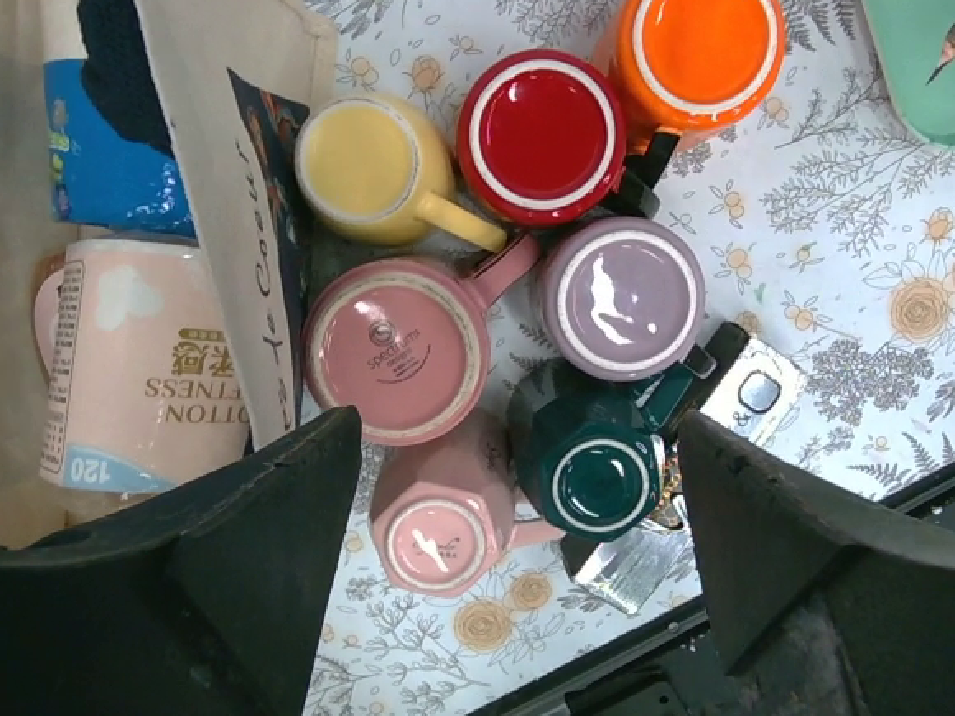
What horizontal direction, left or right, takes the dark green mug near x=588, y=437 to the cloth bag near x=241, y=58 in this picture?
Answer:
left
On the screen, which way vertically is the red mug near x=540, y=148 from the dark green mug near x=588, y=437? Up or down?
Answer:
up
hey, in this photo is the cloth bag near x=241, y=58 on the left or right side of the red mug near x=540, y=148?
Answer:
left
